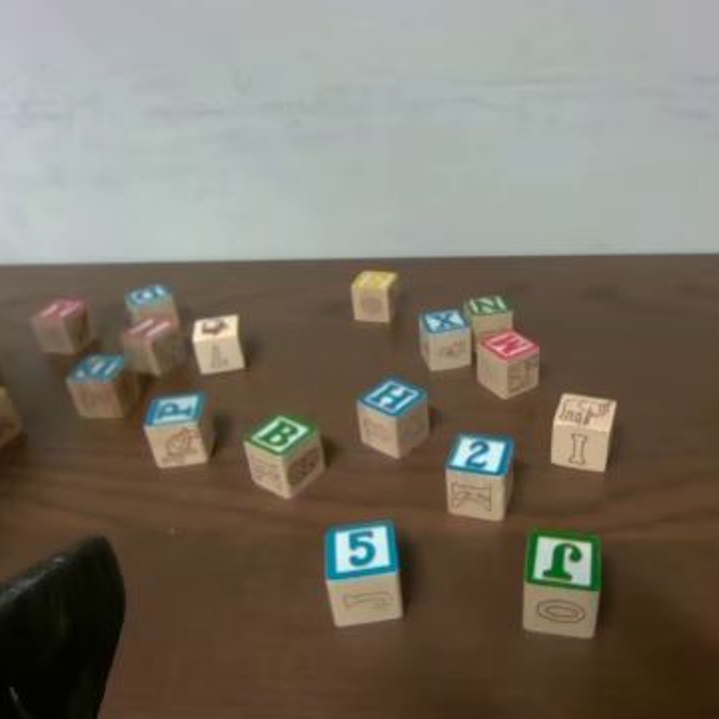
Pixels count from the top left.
[request] After turning this image 90 degrees to the right, is the blue-lettered block @ column 178, row 418 in the bottom or top half? Return JSON.
[reply] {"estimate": "top"}
[request] Coming at the cube @ column 392, row 410 from the same side as the blue-lettered block @ column 178, row 418: is that the right or left in the camera image? Return JSON.
[reply] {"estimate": "left"}
